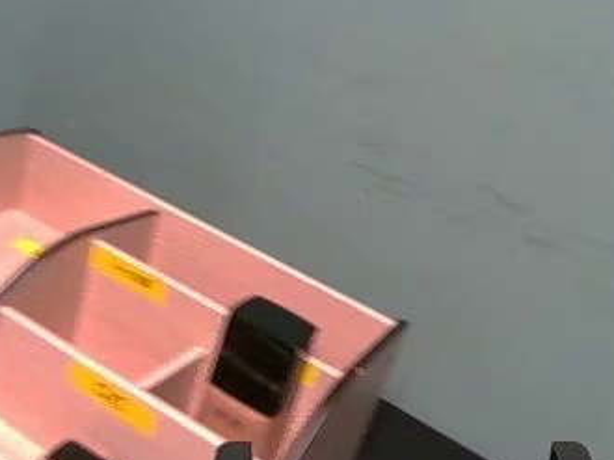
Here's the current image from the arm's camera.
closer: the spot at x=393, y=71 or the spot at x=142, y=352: The spot at x=142, y=352.
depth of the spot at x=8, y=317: 35.8 cm.
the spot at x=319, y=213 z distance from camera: 58.3 cm.
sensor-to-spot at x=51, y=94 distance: 70.2 cm.
